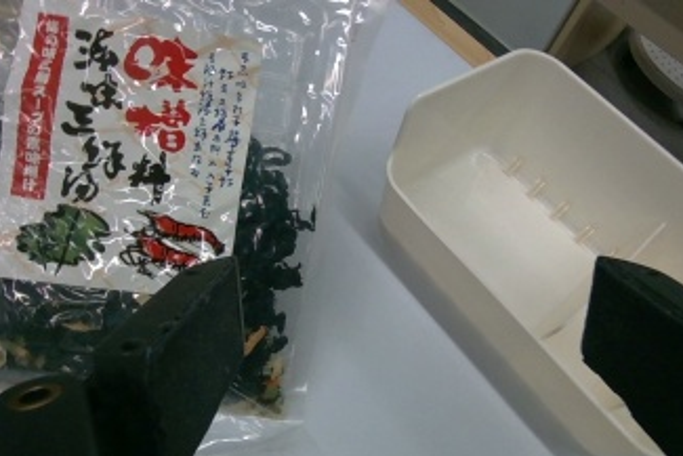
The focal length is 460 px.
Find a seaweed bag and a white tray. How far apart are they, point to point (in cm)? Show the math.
Seaweed bag: pixel (133, 114), depth ~ 20.0 cm
White tray: pixel (534, 185), depth ~ 35.1 cm
Difference in the image plane ~ 22.9 cm
Depth difference = 35.1 - 20.0 = 15.1 cm
Distance = sqrt(difference in the image plane**2 + depth difference**2) = sqrt(22.9**2 + 15.1**2) = 27.4 cm
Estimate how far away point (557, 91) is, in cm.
30.9
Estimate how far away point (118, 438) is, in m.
0.064
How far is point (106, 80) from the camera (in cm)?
19.7
